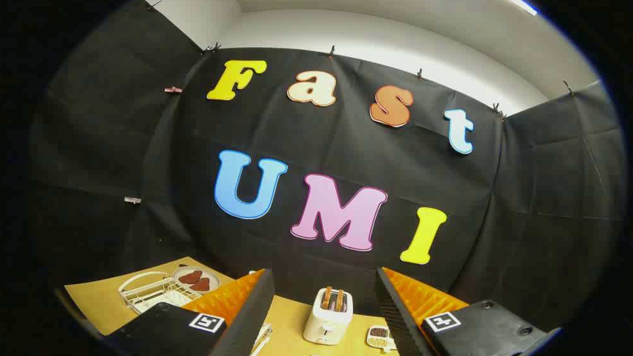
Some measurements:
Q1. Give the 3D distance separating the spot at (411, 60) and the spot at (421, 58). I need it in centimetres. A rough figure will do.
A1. 8

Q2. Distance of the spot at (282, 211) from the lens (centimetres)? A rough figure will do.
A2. 83

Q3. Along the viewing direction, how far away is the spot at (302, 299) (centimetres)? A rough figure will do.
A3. 79

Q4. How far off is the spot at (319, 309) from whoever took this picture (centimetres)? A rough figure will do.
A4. 48

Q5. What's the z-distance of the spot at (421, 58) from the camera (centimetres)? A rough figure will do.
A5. 89

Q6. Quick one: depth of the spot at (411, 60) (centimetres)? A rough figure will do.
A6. 89

